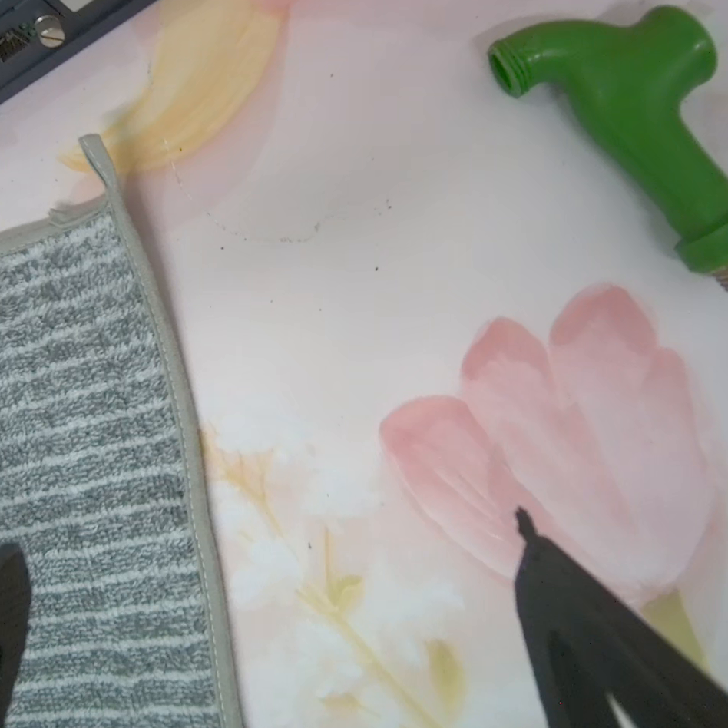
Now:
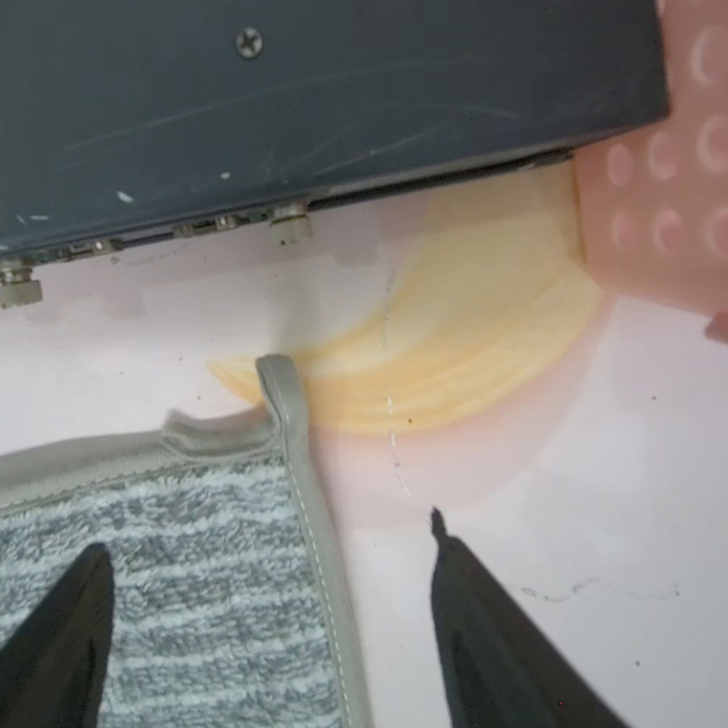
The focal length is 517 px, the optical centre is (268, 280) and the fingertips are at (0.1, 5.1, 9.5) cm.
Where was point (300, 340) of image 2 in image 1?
[107, 124]
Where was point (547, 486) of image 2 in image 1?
[277, 161]
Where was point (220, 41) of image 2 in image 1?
out of view
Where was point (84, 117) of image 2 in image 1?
out of view
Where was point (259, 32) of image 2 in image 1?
out of view
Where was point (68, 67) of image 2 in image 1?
out of view
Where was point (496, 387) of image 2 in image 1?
[228, 107]
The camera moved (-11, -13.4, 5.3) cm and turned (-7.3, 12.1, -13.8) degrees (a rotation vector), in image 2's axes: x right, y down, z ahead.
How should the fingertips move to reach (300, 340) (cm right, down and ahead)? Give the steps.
In image 1: (107, 124)
Lens distortion: small
Corrected for the turn = (107, 124) rotated by (7.3, -12.1, 13.8) degrees = (23, -23)
Shift in y = -23 - 340 = -363 px
Pixels from centre = -23 - 280 = -303 px
Depth = (focal length * move down - pixels from centre * move ahead) / shift = (517 * (-13.4) - (-303) * 5.3) / (-363) = (-6927.8 - (-1605.9)) / (-363) = -5321.9 / (-363) = 14.7 cm
Right of the camera = (x - centre x) * depth / focal length = (300 - 268) * 14.7 / 517 = 0.9 cm
Down from the camera = (y - centre y) * depth / focal length = (340 - 280) * 14.7 / 517 = 1.7 cm
Offset = (right, down, depth) - fingertips = (0.9, 1.7, 14.7) - (0.1, 5.1, 9.5) = (0.8, -3.4, 5.2) cm
Between the fingers? no
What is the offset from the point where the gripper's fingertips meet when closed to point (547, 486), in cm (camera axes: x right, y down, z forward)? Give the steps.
In image 1: (277, 161)
Lens distortion: small
Corrected for the turn = (277, 161) rotated by (7.3, -12.1, 13.8) degrees = (204, 80)
Shift in y = 80 - 486 = -406 px
Pixels from centre = 80 - 280 = -200 px
Depth = (focal length * move down - pixels from centre * move ahead) / shift = (517 * (-13.4) - (-200) * 5.3) / (-406) = (-6927.8 - (-1060)) / (-406) = -5867.8 / (-406) = 14.5 cm
Right of the camera ~ 7.9 cm
Down from the camera ~ 5.4 cm
Offset = (right, down, depth) - fingertips = (7.9, 5.4, 14.5) - (0.1, 5.1, 9.5) = (7.8, 0.3, 5.0) cm
Between the fingers? no
